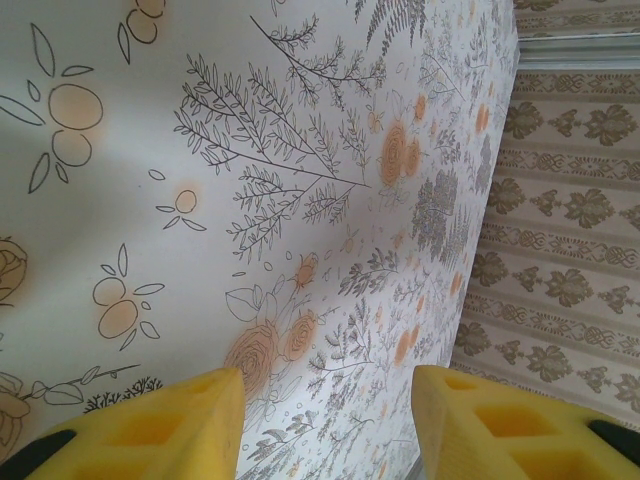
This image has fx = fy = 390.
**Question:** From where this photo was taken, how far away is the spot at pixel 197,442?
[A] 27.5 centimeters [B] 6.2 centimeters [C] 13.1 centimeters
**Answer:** [B]

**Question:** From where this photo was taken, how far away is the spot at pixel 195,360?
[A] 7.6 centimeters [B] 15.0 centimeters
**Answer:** [B]

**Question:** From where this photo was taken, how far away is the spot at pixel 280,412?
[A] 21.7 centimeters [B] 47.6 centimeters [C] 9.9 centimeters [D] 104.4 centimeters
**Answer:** [A]

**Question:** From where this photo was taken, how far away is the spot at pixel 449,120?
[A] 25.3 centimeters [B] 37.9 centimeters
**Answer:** [B]

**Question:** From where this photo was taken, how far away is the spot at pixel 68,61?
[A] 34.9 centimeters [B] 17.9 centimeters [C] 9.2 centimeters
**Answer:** [C]

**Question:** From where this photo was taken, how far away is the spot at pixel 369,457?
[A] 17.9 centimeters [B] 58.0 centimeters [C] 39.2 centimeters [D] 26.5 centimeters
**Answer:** [C]

